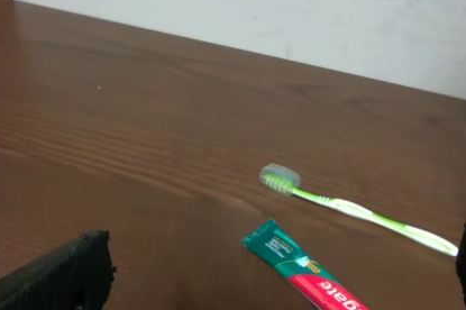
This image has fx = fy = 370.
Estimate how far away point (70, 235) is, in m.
0.28
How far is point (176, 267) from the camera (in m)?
0.27
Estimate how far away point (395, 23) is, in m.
0.57
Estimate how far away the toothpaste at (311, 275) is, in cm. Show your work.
Real size: about 2.2 cm
Edges: (299, 289), (320, 266)
Size in pixels = sqrt((320 - 299)^2 + (289 - 266)^2) = 31 px
Depth = focal length * real size / size in pixels = 370 * 2.2 / 31 = 26.3 cm
